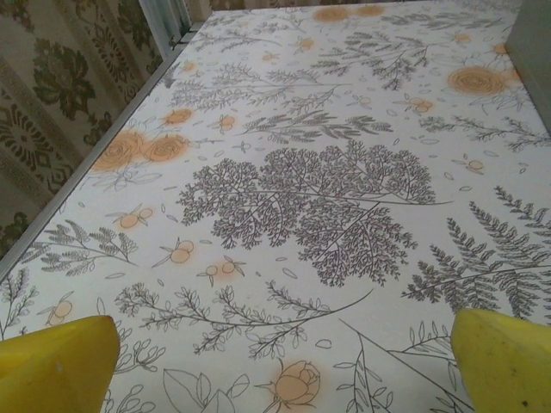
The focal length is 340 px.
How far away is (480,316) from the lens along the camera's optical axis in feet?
0.274

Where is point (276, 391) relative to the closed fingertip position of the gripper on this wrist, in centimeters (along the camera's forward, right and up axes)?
(4.5, -0.2, -4.3)

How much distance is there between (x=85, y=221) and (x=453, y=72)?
0.961 ft

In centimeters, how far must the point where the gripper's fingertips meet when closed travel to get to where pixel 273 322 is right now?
6.8

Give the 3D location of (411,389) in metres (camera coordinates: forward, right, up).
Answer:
(0.133, 0.053, -0.073)

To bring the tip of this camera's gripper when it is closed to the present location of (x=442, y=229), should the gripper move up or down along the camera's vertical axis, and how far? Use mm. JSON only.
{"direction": "up", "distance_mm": 23}

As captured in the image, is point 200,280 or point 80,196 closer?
point 200,280

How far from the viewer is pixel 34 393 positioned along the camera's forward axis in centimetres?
6.5

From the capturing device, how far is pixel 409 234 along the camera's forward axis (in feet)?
0.584

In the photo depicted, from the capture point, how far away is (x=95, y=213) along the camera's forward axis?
218 mm

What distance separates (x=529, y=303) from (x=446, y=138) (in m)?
0.114

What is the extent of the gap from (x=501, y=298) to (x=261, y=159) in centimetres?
15.7

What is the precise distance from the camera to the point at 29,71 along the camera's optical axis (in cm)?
28.1

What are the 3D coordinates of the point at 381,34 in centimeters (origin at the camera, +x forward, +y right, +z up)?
(31.8, 9.9, 16.5)

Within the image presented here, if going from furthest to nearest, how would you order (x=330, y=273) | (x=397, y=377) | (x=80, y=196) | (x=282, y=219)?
1. (x=80, y=196)
2. (x=282, y=219)
3. (x=330, y=273)
4. (x=397, y=377)

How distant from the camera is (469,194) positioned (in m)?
0.189

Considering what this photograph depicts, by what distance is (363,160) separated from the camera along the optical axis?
8.54 inches

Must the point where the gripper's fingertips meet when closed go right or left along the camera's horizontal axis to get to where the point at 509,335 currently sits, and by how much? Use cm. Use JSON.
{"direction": "right", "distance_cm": 4.9}

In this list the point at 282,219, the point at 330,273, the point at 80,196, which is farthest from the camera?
the point at 80,196

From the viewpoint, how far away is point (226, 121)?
10.33 inches

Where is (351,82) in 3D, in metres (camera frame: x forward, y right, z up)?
(0.274, 0.060, 0.103)

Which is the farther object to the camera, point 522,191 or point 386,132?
point 386,132

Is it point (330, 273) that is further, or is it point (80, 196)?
point (80, 196)

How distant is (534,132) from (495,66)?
82mm

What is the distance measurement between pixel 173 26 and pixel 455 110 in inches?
14.33

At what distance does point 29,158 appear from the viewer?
0.940 feet

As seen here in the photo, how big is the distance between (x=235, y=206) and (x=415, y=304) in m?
0.113
